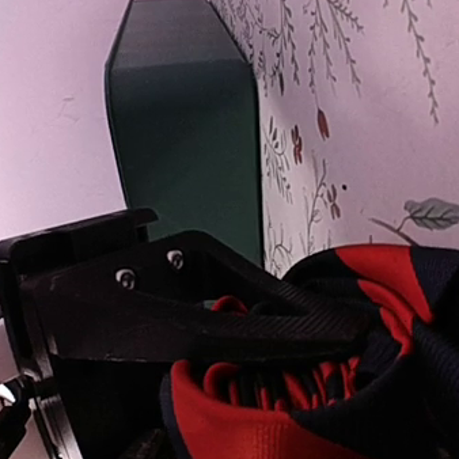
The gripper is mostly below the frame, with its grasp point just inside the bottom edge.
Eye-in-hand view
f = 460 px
[request] With depth held fixed, what translation aligns the gripper with the coil at (x=421, y=337)? A rough figure will do.
[reply] Right by 0.02 m and up by 0.03 m
